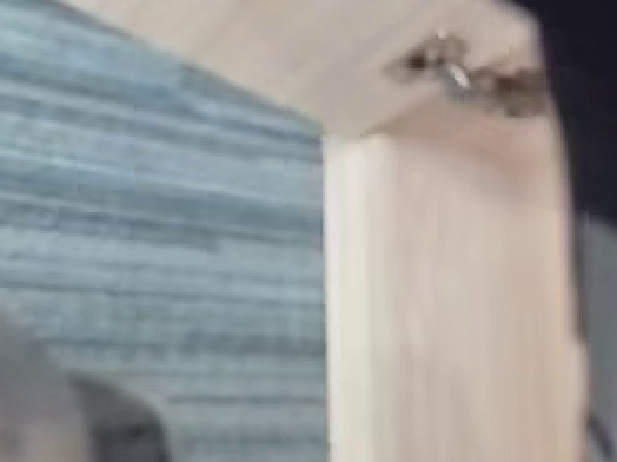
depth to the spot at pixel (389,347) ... 45.7 cm
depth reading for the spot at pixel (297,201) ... 51.6 cm
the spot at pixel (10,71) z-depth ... 42.8 cm
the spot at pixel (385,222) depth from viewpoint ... 47.5 cm
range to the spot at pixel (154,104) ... 47.3 cm
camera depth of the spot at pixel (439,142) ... 49.5 cm
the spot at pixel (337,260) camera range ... 50.3 cm
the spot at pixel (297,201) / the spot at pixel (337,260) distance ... 5.2 cm
